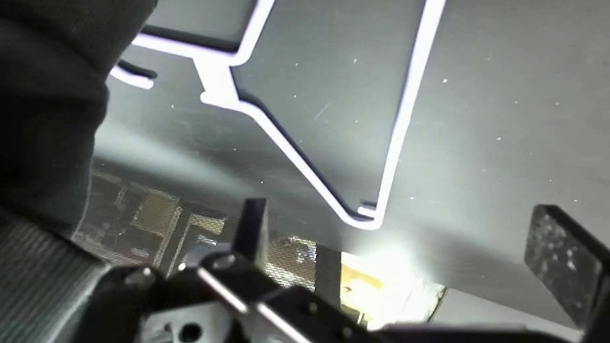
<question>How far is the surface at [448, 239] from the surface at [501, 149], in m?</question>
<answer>Straight line: 0.175 meters.</answer>
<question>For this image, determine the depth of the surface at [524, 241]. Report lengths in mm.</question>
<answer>It's roughly 393 millimeters from the lens.</answer>
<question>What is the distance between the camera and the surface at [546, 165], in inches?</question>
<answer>11.2 inches, roughly.</answer>
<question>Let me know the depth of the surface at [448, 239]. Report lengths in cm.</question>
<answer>Its depth is about 44.0 centimeters.</answer>
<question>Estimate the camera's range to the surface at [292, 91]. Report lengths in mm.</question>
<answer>Roughly 293 millimeters.</answer>
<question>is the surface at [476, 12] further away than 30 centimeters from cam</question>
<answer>No.</answer>
